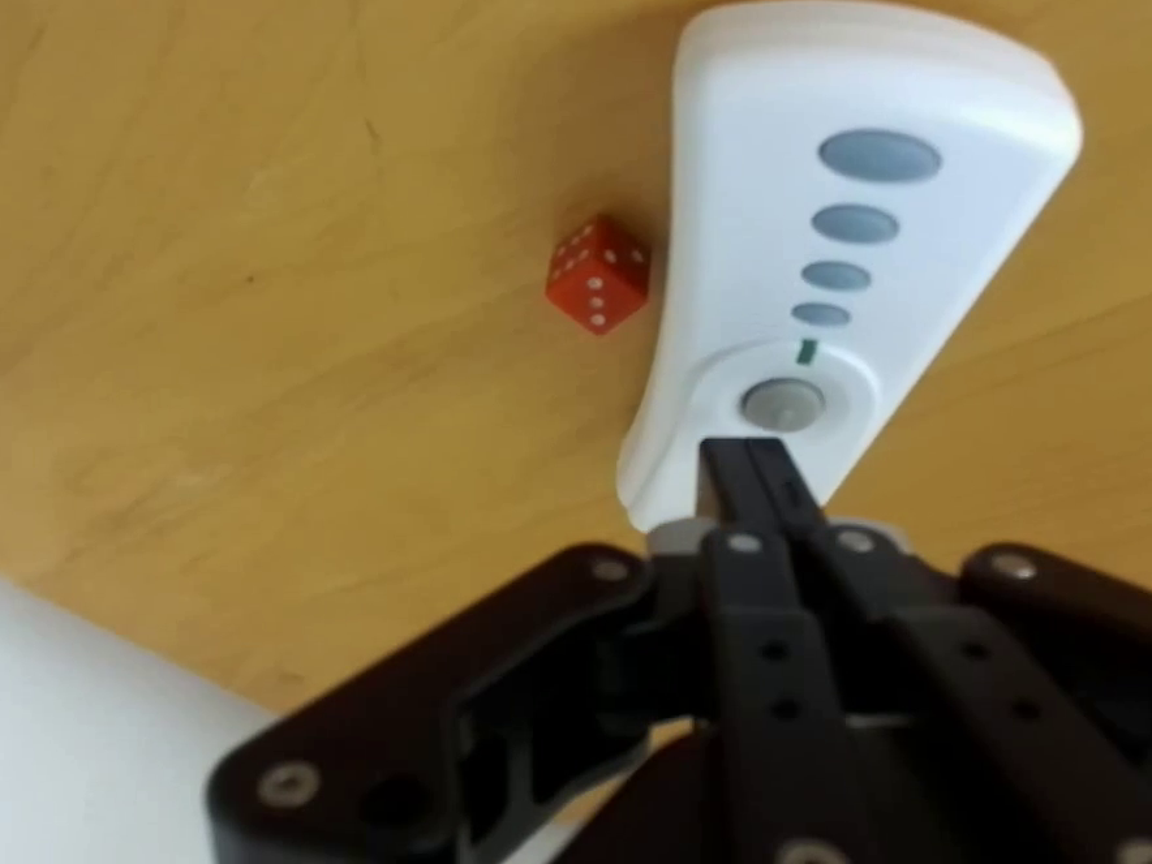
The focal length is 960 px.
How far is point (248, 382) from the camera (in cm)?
24.3
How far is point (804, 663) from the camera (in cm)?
9.5
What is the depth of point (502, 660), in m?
0.101
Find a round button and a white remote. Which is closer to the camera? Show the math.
Round button: pixel (785, 404), depth ~ 17.7 cm
White remote: pixel (763, 237), depth ~ 15.2 cm
Depths: 15.2 < 17.7
Answer: white remote
